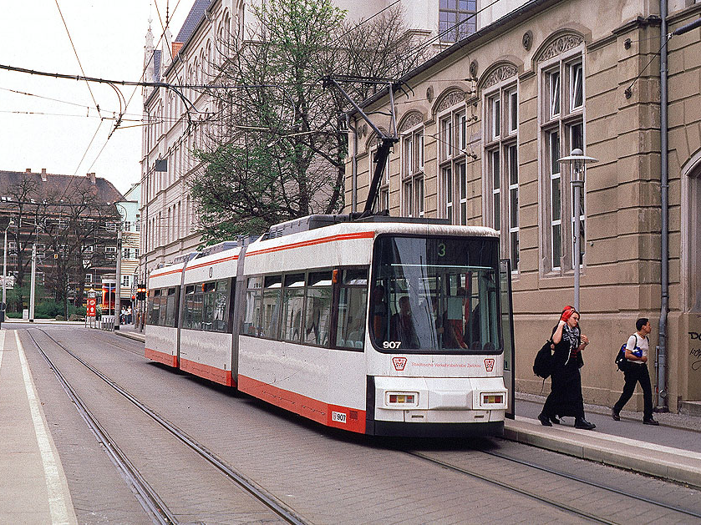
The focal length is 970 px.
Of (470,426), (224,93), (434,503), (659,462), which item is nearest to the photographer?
(434,503)

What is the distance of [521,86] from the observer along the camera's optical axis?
66.5ft

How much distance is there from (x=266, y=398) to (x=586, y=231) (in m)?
6.52

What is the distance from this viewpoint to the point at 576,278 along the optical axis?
51.6 feet

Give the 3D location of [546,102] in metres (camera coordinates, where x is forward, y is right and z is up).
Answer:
(19.49, 3.94, 3.23)

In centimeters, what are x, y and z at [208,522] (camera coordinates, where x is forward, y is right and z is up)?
(762, -112, -205)

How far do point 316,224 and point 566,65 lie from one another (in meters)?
6.94

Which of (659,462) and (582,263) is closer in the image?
(659,462)

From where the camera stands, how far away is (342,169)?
35782 millimetres

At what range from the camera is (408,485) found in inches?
370

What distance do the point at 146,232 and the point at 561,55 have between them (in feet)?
211

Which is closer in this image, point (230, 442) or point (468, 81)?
point (230, 442)

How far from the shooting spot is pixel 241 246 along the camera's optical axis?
64.1 ft

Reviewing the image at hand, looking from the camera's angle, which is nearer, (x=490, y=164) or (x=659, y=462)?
(x=659, y=462)

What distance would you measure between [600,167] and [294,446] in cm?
829

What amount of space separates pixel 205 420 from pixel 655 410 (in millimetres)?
7146

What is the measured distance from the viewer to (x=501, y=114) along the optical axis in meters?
21.3

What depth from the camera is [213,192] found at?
109 ft

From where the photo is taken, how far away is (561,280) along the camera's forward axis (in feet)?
60.6

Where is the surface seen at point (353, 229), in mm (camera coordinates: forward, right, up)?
(12836, 44, 432)

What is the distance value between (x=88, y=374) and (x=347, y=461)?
1569 cm

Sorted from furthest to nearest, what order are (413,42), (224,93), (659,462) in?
(413,42)
(224,93)
(659,462)

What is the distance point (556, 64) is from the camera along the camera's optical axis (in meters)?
19.1
